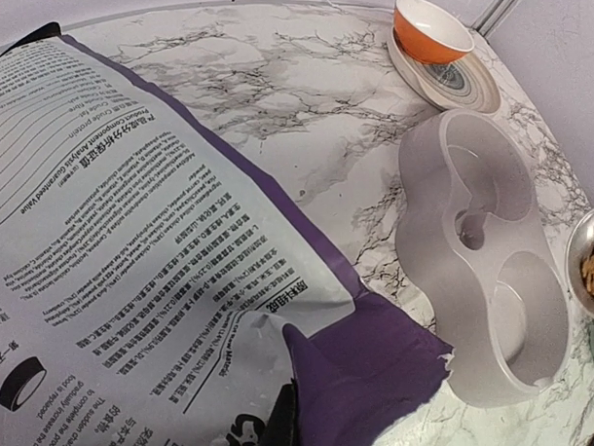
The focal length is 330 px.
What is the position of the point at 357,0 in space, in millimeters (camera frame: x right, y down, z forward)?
(98, -358, 441)

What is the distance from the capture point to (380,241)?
10.75 inches

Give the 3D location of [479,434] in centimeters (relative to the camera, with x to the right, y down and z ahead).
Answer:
(16.7, 19.3, 22.5)

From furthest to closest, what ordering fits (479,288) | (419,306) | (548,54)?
1. (548,54)
2. (419,306)
3. (479,288)

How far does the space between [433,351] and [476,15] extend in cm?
73.7

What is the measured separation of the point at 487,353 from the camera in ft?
0.69

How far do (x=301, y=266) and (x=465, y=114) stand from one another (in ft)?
0.92

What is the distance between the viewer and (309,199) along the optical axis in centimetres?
27.0

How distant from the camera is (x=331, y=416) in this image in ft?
0.21

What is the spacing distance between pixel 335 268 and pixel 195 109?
0.22 m

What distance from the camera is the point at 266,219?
12.6 cm

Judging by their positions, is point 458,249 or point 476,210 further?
point 476,210

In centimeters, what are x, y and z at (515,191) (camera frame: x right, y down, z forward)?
(23.7, -3.5, 30.2)

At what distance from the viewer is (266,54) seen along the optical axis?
1.078 feet

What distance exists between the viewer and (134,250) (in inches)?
4.57

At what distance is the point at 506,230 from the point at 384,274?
0.12 m

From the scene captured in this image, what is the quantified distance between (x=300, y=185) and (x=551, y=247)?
342 millimetres

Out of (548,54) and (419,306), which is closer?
(419,306)

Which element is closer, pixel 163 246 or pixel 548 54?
pixel 163 246

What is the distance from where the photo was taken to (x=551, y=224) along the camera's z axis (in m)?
0.36

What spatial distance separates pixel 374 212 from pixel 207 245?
192 millimetres

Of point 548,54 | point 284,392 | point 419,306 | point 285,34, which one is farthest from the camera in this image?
point 548,54

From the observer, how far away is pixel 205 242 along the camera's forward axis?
121mm
